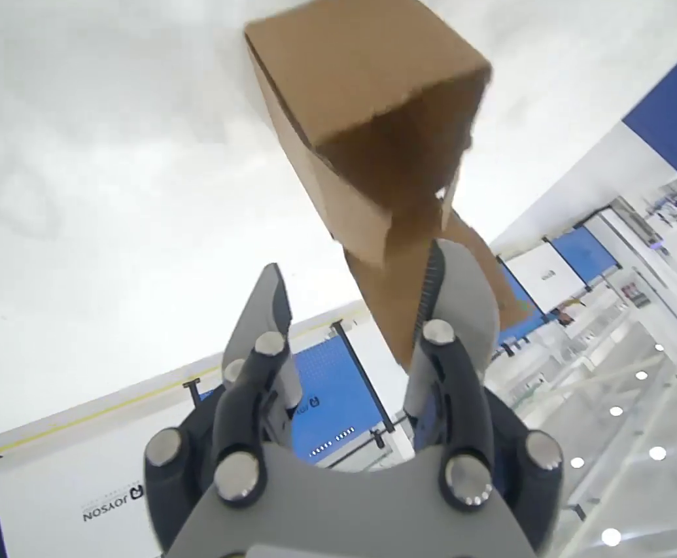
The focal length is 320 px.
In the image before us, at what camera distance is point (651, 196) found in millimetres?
4402

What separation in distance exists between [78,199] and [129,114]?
61 millimetres

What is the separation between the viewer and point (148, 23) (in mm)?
114

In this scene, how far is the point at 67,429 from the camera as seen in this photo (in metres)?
2.379

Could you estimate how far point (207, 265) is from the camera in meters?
0.280

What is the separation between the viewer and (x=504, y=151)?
1.135 ft

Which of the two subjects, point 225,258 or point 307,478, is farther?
point 225,258

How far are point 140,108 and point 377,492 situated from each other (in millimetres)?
176

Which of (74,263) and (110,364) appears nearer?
(74,263)

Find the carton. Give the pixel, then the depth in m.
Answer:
(339, 65), 0.116 m

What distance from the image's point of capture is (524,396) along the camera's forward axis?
4.847m

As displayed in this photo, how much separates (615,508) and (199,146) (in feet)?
17.966

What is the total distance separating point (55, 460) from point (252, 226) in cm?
317.7

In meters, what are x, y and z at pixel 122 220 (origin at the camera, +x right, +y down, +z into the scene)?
(-0.135, -0.037, 0.194)

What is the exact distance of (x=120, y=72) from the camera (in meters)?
0.125

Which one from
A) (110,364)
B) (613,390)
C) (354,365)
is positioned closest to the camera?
(110,364)

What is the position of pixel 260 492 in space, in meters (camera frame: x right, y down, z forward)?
(-0.014, 0.039, 0.057)

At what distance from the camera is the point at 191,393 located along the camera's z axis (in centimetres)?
283.8
